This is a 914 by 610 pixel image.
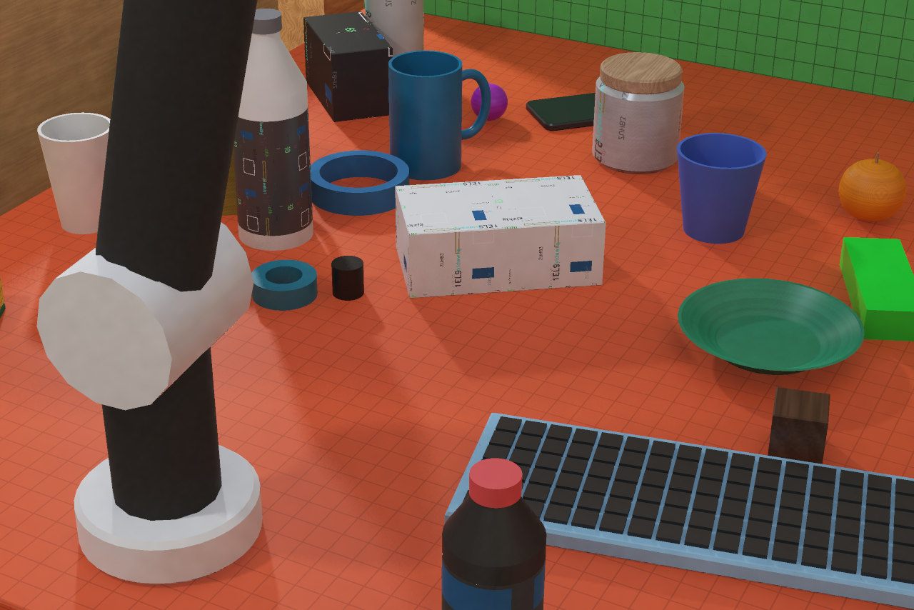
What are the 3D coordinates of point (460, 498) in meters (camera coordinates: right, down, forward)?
(0.003, 0.133, 1.072)

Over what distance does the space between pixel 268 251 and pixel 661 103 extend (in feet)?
1.363

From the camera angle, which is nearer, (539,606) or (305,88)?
(539,606)

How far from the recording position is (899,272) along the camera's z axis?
1.332 meters

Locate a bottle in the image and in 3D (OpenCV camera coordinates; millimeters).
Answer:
(273,144), at (-161, -141, 1367)

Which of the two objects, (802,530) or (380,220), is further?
(380,220)

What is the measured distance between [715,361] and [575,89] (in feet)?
1.930

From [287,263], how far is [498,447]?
32.6 cm

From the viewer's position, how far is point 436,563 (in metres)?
1.032

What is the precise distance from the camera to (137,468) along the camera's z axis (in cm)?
99.5

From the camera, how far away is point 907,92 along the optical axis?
1737mm

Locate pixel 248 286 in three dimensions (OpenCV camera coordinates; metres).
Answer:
(-0.133, -0.012, 0.994)

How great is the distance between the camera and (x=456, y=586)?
2.939ft

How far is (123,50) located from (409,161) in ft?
2.300

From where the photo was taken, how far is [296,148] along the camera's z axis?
1.380m

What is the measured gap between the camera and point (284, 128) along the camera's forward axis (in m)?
1.363

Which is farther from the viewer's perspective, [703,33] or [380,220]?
[703,33]

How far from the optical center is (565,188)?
4.569ft
